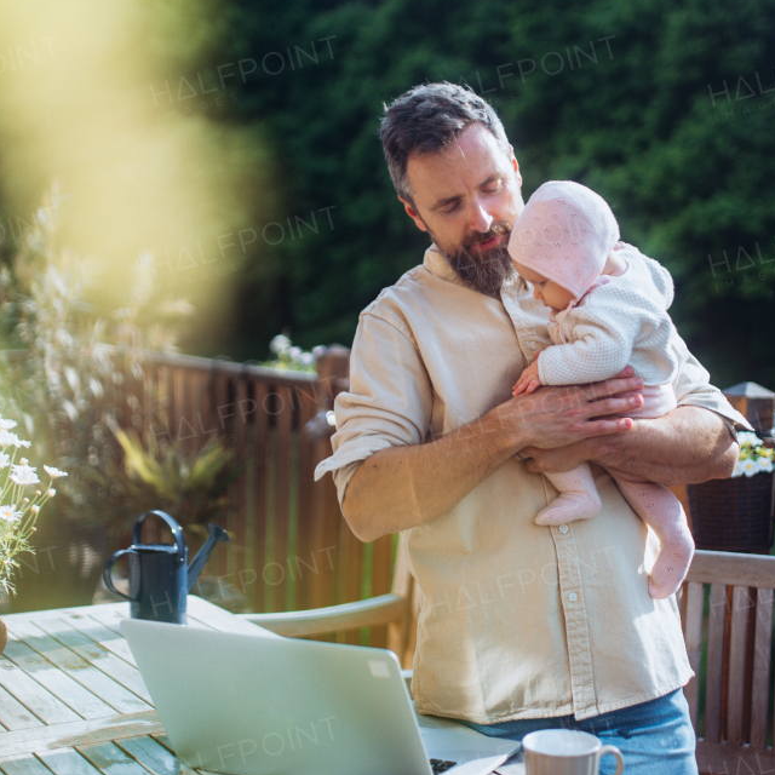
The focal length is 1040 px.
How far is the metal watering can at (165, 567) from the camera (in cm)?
178.0
